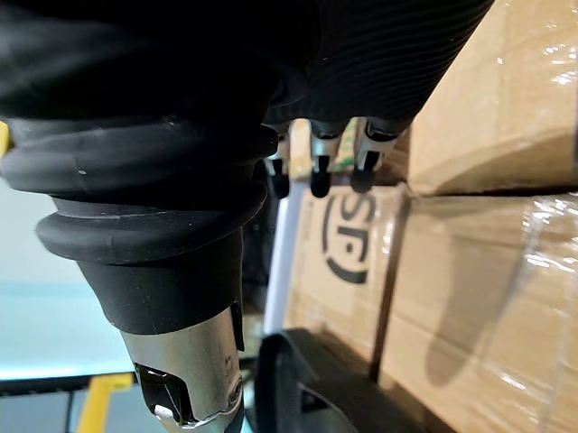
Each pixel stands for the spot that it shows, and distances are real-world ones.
I'd like to know the distance between pixel <411, 76> and pixel <103, 290>.
=> 102 mm.
Estimate the distance from the camera to pixel <402, 126>.
=> 116 mm.
Which object lies further away from the lens, pixel <80, 71> or pixel <169, 283>?
=> Pixel <169, 283>.
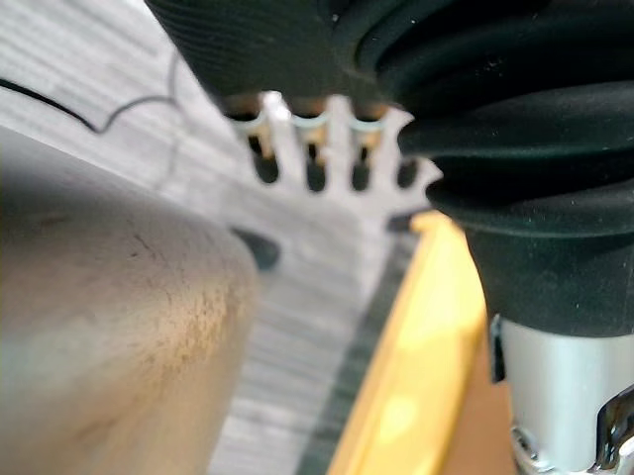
I'd like to know the distance between pixel <409, 219> and pixel <558, 342>.
=> 647 mm.
Estimate the distance from the camera to pixel <68, 60>.
=> 459 mm.
Which object lies further away from the lens, pixel <436, 218> or pixel <369, 266>?
=> Pixel <369, 266>.
